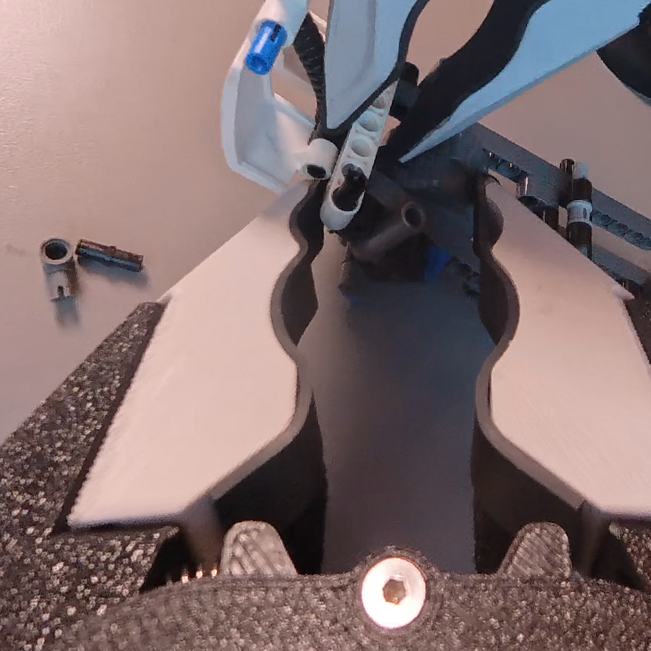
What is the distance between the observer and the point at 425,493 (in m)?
0.17

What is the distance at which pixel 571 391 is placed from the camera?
7.6 cm

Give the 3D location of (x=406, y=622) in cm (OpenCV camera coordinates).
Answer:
(0.8, 2.7, 5.5)

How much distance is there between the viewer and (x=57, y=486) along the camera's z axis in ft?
0.24

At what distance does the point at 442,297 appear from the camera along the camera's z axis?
7.63 inches

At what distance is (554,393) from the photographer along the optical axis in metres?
0.08

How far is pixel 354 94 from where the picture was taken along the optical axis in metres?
0.12

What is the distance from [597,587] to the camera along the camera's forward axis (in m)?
0.05

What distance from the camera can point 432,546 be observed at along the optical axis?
17.2cm

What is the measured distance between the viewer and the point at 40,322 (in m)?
0.15
